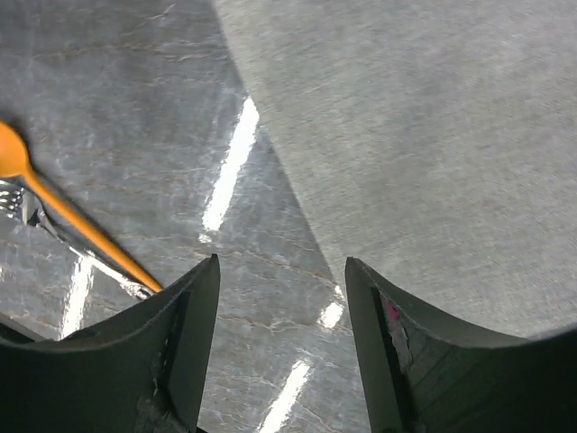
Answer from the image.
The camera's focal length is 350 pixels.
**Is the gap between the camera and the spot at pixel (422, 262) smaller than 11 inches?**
Yes

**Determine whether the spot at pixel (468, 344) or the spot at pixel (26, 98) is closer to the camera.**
The spot at pixel (468, 344)

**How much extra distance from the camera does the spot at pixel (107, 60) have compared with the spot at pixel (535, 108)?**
1.7 inches

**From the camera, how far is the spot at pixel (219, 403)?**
10.5 inches

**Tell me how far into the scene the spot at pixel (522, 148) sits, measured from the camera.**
6.9 inches

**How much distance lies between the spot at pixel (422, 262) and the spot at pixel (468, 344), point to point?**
5.8 inches

